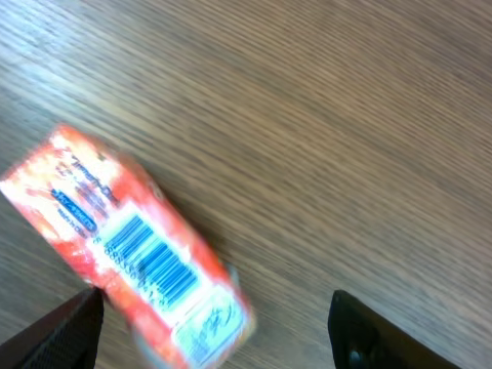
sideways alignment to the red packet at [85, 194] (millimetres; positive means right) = -33
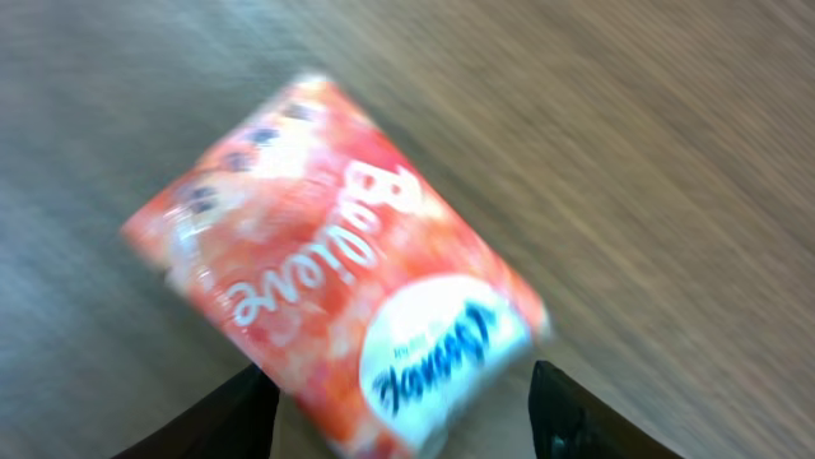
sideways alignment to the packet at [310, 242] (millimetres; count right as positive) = -17
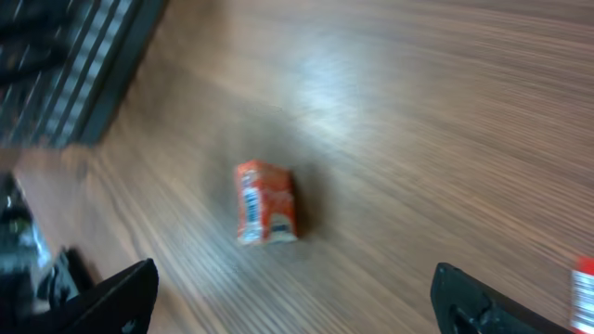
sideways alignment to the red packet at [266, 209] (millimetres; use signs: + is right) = -25
